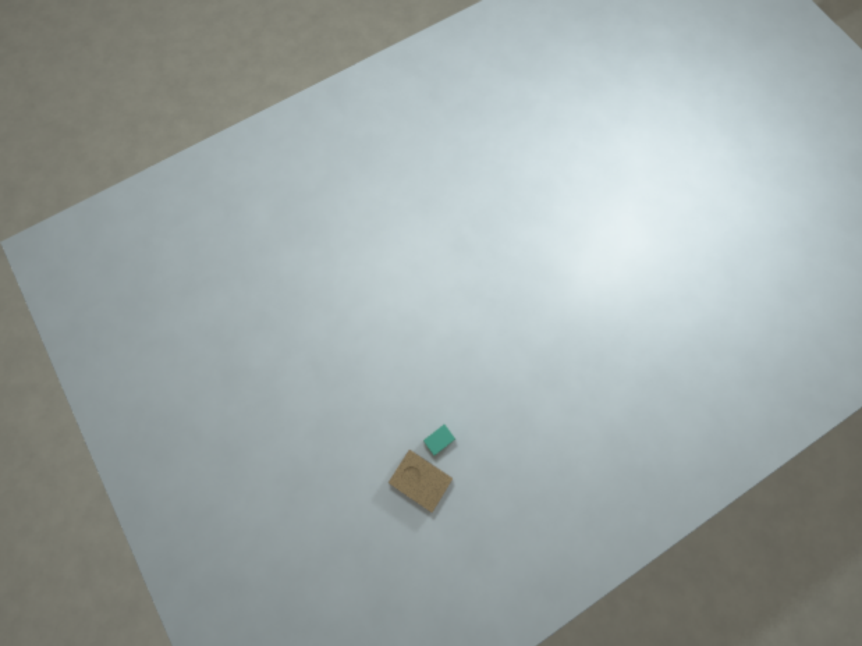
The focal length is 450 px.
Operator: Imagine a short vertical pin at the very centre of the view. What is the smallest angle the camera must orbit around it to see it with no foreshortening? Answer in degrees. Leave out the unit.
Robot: 75
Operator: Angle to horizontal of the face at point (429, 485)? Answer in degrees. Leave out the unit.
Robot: 0
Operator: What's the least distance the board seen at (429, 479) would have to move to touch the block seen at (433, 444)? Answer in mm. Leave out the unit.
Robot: 12
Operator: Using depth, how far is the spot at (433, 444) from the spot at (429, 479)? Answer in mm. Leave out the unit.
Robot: 47
